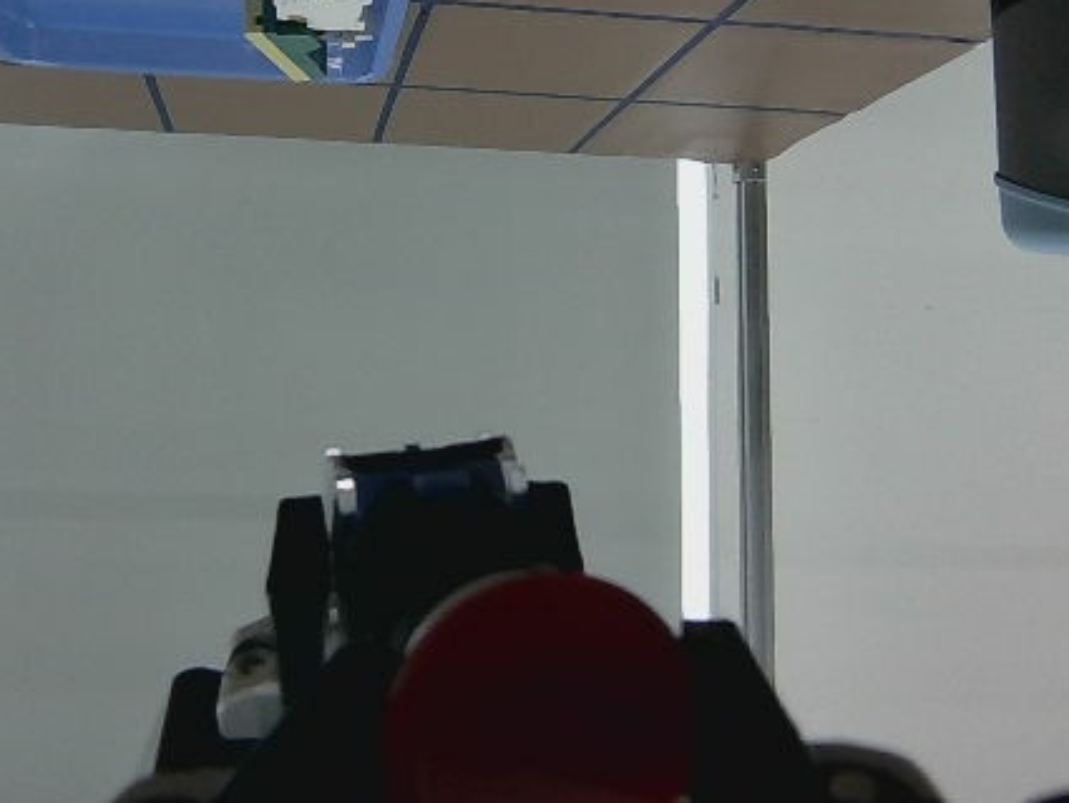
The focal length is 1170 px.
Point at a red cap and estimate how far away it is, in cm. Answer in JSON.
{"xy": [534, 741], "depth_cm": 13.4}
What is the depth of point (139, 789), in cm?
11.4
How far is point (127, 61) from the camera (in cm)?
100.7
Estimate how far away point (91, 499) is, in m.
2.387
